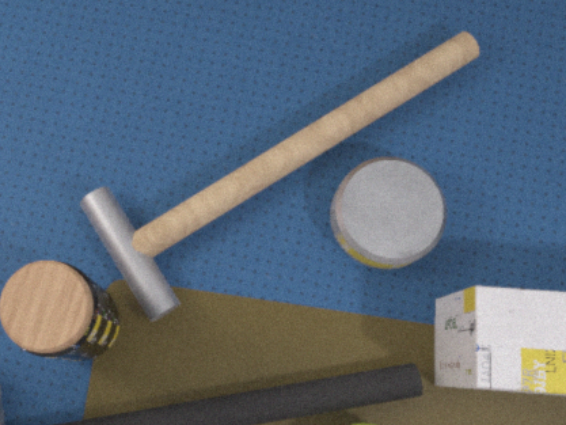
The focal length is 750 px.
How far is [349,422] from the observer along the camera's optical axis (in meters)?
0.579

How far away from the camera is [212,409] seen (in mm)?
548

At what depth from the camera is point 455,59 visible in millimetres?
626

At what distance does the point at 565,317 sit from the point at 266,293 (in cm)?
21.2

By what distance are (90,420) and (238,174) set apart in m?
0.219

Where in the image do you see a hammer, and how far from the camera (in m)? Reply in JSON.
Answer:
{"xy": [255, 175], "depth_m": 0.588}

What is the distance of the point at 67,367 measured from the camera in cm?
56.9

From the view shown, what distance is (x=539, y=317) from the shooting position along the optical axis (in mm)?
515

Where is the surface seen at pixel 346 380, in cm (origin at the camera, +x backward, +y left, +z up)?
(-56.3, -4.6, -12.5)

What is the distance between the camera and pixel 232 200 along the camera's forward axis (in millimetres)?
586

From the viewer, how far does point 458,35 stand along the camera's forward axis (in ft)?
2.082

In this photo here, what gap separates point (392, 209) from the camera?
58.4 cm

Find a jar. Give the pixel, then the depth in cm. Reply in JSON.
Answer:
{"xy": [59, 312], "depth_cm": 44.2}

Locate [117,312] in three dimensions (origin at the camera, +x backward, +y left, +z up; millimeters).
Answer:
(-562, 127, -77)

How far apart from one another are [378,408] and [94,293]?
0.805 ft
